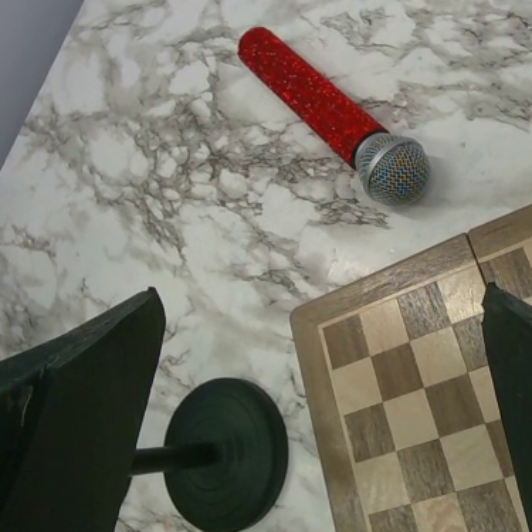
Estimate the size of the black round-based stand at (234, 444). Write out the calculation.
Physical size ~ 11.1 cm
Edges: (177, 510), (273, 401)
Size in pixels = sqrt((273 - 177)**2 + (510 - 401)**2) = 145 px
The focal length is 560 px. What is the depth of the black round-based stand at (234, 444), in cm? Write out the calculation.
Distance from the camera = focal length * physical size / size in pixels = 560 * 11.1 / 145 = 42.9 cm
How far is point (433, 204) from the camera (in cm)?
40.8
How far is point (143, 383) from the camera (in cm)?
13.5
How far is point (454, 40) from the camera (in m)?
0.44
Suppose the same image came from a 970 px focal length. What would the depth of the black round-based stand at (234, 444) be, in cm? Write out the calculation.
Distance from the camera = focal length * physical size / size in pixels = 970 * 11.1 / 145 = 74.3 cm
